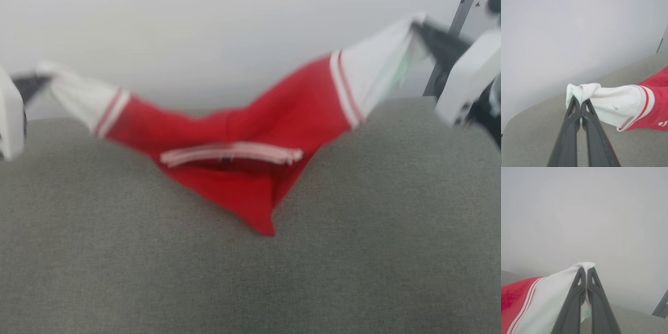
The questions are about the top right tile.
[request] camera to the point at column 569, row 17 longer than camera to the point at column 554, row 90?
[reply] no
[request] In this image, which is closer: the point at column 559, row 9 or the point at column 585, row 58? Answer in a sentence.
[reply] The point at column 559, row 9 is closer.
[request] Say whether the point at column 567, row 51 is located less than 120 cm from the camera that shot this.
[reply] yes
